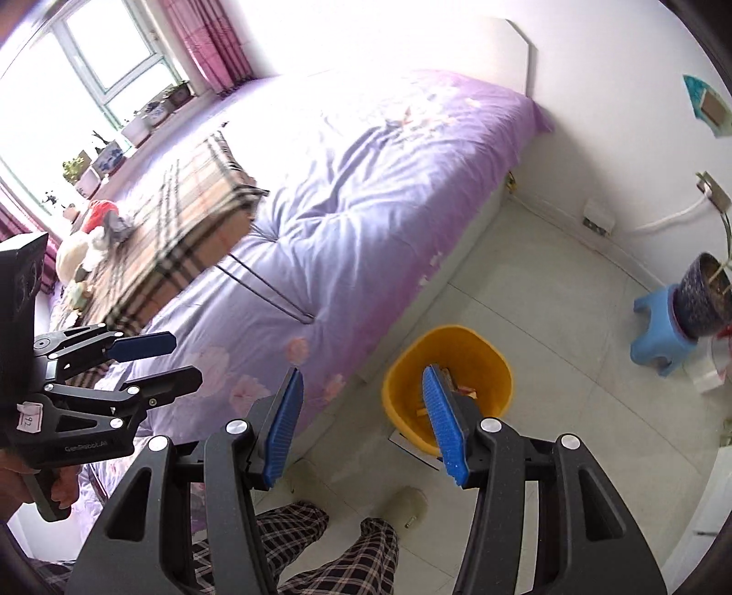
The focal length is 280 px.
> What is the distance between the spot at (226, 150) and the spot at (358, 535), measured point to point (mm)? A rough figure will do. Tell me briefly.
Around 989 millimeters, point to point.
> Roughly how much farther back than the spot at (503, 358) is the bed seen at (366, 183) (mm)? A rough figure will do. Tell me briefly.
That's about 118 millimeters.
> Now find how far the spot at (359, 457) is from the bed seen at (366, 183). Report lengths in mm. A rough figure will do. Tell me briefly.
approx 749 millimeters
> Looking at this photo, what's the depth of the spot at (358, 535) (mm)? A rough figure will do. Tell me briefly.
639 millimeters from the camera.
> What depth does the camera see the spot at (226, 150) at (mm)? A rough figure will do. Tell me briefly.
Maybe 307 millimeters.
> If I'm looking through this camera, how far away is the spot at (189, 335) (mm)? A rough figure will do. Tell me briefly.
About 504 millimeters.
